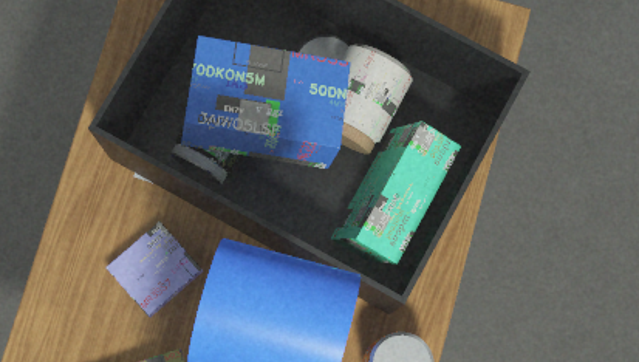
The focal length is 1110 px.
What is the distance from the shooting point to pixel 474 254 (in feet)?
7.117

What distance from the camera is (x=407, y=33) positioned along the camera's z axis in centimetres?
133.0

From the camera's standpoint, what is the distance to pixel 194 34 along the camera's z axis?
4.685ft

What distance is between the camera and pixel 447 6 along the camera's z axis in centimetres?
145.0

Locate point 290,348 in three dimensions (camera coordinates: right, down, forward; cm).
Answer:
(-2.2, 12.4, 82.0)

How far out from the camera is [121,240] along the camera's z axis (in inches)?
54.30

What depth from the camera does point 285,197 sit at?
1.394 m

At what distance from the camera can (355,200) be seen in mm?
1367

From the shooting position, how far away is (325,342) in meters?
0.817

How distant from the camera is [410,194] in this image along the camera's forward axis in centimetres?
129.2

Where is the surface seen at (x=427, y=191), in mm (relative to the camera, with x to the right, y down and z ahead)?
(126, 12, 1298)

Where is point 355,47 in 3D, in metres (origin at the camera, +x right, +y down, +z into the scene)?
(0.042, -0.159, 1.328)
